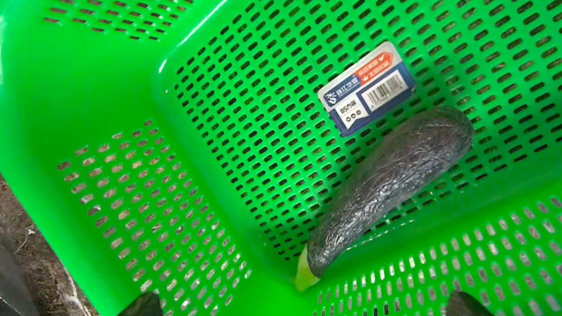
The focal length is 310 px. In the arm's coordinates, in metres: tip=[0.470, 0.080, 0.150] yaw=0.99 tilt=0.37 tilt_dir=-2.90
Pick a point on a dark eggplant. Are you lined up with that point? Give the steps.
Dark eggplant: at (389, 181)
Where the gripper would land: (346, 184)
Gap right in the image ≈ 0.024 m
Gap up in the image ≈ 0.006 m
Image right, in the arm's axes = (cos(yaw), sin(yaw)) = (cos(0.99), sin(0.99)) = (0.549, 0.836)
Image up, in the arm's axes = (-sin(yaw), cos(yaw)) = (-0.836, 0.549)
Move = gap right × image right + gap up × image up = 0.024 × (0.549, 0.836) + 0.006 × (-0.836, 0.549) = (0.008, 0.023) m
Target = tip + move = (0.470, 0.080) + (0.008, 0.023) = (0.478, 0.103) m
Length of the move = √(0.008² + 0.023²) = 0.024 m
Lined up (within 0.02 m)? 0.024 ≥ 0.02, so no
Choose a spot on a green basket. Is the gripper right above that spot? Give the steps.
Green basket: at (24, 88)
Where the gripper would land: (346, 184)
Gap right in the image ≈ -0.161 m
Gap up in the image ≈ 0.054 m
Image right, in the arm's axes = (cos(yaw), sin(yaw)) = (cos(0.99), sin(0.99)) = (0.549, 0.836)
Image up, in the arm's axes = (-sin(yaw), cos(yaw)) = (-0.836, 0.549)
Move = gap right × image right + gap up × image up = -0.161 × (0.549, 0.836) + 0.054 × (-0.836, 0.549) = (-0.134, -0.105) m
Target = tip + move = (0.470, 0.080) + (-0.134, -0.105) = (0.336, -0.025) m
Length of the move = √((-0.134)² + (-0.105)²) = 0.170 m
Lined up (within 0.02 m)? 0.170 ≥ 0.02, so no
